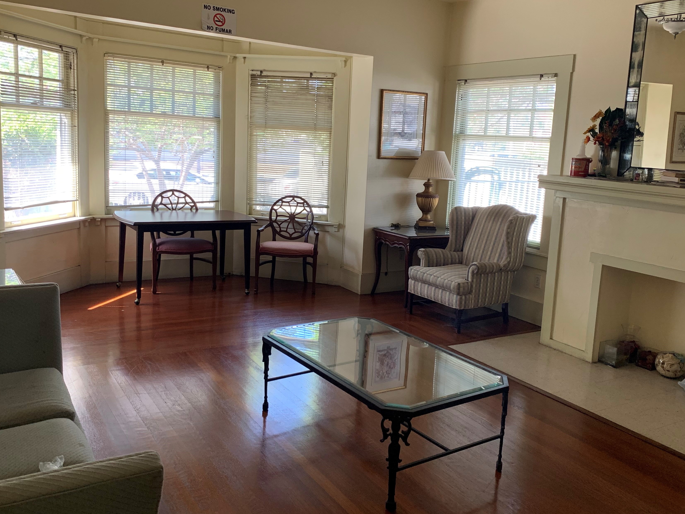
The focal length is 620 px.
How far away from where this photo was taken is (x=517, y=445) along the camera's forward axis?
3.10 meters

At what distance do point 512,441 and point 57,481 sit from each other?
7.73 ft

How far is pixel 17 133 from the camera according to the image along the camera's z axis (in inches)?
198

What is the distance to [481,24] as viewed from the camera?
557cm

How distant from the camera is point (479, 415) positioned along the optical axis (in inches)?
135

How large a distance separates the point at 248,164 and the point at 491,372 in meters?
4.16

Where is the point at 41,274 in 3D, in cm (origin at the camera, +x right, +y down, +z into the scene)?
(-257, 15, 536)

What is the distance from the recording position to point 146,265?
627 cm

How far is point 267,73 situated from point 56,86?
1.96m

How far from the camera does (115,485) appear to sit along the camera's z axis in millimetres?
1393

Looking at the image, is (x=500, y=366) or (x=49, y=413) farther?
(x=500, y=366)

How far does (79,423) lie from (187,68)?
4483 millimetres

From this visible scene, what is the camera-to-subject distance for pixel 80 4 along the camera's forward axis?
419 cm

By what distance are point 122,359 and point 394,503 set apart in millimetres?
2279

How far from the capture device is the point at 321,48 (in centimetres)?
524

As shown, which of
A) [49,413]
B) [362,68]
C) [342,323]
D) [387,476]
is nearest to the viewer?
[49,413]

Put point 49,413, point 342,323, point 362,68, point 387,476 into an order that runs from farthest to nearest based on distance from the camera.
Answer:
point 362,68 > point 342,323 > point 387,476 > point 49,413

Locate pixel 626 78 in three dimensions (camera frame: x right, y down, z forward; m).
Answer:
(2.05, -1.28, 4.34)

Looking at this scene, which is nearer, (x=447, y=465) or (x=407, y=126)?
(x=447, y=465)

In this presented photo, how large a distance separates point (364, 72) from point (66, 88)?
2.65 metres

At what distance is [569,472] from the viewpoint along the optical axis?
2.85 metres

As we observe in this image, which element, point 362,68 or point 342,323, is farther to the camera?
point 362,68

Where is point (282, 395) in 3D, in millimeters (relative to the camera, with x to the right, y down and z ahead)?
(-342, 799, 3576)
